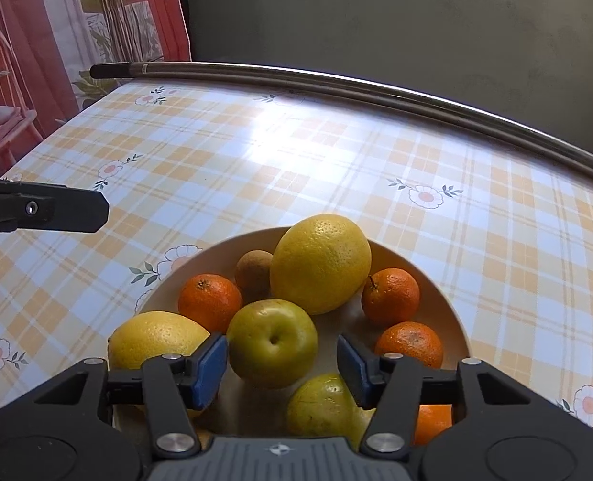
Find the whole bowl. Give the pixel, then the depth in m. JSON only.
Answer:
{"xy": [449, 310], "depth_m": 0.190}

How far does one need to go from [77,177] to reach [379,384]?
38.5cm

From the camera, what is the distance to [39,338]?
21.1 centimetres

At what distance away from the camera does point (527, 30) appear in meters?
0.90

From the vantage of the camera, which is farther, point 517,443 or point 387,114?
point 387,114

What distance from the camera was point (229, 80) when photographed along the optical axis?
47.1cm

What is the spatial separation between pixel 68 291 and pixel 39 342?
49 mm

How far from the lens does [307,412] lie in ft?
0.45

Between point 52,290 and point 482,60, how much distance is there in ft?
4.62

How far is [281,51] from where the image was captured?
4.673ft

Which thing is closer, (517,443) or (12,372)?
(517,443)

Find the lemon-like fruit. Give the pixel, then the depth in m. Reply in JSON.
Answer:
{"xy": [158, 341], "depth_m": 0.135}

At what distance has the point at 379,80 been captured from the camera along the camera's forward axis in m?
1.34

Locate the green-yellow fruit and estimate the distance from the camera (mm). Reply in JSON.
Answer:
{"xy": [271, 343], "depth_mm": 133}

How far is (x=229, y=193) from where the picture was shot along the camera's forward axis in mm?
307

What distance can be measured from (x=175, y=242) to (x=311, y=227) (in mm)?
125

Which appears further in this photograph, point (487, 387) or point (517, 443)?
point (487, 387)

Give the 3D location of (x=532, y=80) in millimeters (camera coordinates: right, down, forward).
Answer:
(881, -597, 1014)

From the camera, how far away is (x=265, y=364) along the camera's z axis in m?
0.13

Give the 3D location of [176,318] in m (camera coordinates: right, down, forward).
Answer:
(-0.054, 0.035, 0.152)
